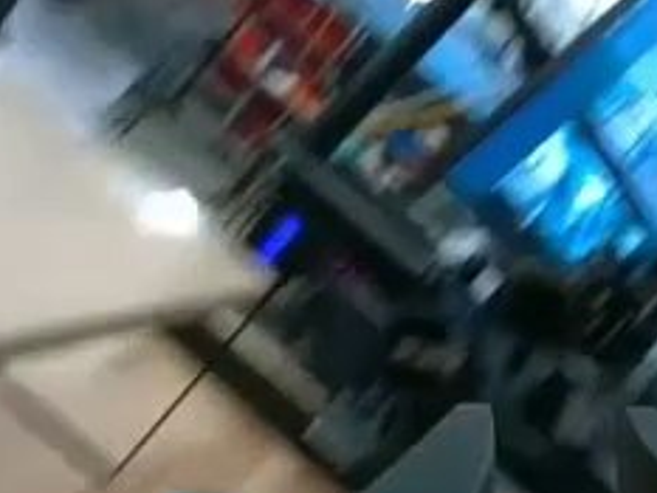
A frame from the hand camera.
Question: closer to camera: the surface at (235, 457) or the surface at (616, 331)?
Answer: the surface at (616, 331)

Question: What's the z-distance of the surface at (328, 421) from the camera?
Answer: 83.0 centimetres

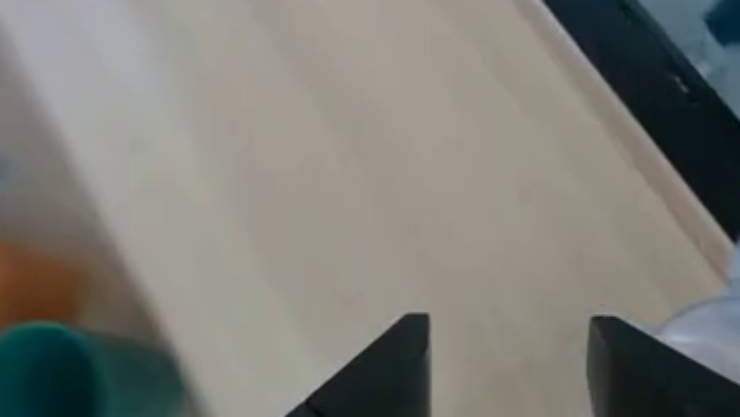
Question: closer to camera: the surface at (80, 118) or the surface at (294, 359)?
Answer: the surface at (294, 359)

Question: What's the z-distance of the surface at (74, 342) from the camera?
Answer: 37.8 centimetres

